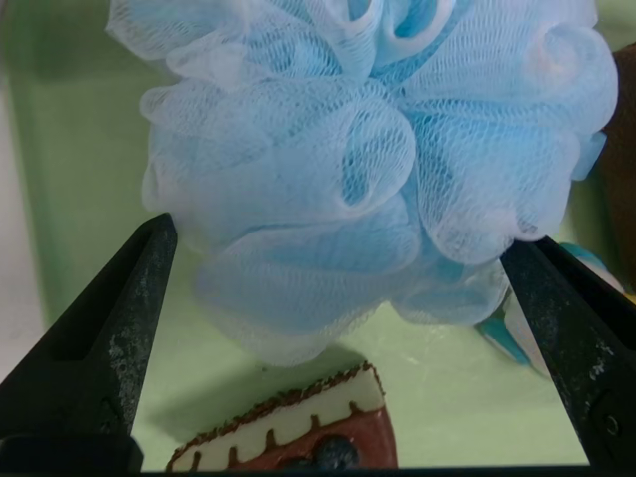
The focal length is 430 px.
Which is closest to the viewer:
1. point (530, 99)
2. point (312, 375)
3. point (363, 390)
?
point (530, 99)

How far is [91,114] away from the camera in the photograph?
0.603 ft

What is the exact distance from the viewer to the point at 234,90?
94 millimetres

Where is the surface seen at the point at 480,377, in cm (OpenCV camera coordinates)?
(8.0, 6.9, 21.3)

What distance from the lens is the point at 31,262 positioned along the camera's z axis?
0.188 meters

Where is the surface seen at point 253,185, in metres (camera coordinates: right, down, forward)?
(-0.015, -0.012, 0.096)

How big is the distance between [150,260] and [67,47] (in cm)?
13.9

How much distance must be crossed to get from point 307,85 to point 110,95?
132 mm

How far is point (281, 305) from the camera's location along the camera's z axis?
0.106 meters

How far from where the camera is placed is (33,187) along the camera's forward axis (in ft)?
0.604

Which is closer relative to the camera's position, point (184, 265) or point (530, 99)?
point (530, 99)

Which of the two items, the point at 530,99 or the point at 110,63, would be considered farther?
the point at 110,63

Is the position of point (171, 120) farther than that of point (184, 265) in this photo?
No

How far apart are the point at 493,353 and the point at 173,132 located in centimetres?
18.4

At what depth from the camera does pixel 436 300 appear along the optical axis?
0.397 feet

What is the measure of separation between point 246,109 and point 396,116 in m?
0.032

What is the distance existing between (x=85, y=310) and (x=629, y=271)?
221 millimetres

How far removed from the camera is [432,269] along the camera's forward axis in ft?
0.354

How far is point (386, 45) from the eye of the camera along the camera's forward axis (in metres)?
0.089

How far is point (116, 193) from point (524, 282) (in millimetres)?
165

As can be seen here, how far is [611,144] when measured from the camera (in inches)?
7.10

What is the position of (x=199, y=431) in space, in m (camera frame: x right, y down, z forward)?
(-0.056, 0.091, 0.199)

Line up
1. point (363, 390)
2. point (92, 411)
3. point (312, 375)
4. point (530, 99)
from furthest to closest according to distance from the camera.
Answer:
point (312, 375)
point (363, 390)
point (530, 99)
point (92, 411)
